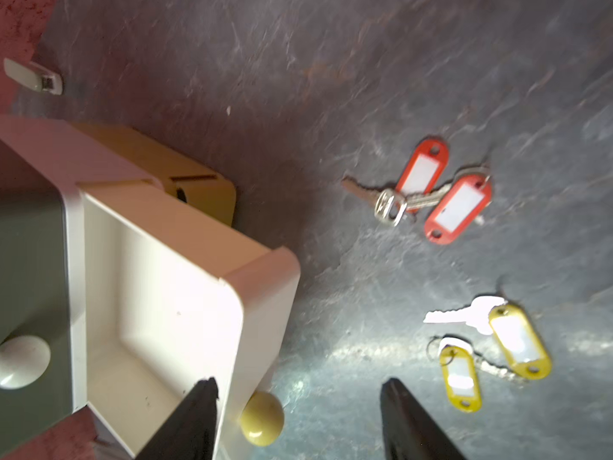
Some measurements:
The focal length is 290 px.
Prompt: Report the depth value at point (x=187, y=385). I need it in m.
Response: About 0.268 meters.

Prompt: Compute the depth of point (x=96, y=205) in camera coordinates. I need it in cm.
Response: 19.8 centimeters, roughly.

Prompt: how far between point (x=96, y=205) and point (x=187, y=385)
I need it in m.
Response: 0.173 meters

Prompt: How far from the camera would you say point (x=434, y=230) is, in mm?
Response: Looks like 207 millimeters.

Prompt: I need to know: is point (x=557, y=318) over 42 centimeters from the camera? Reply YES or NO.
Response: NO

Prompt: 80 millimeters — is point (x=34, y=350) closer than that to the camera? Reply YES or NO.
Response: NO

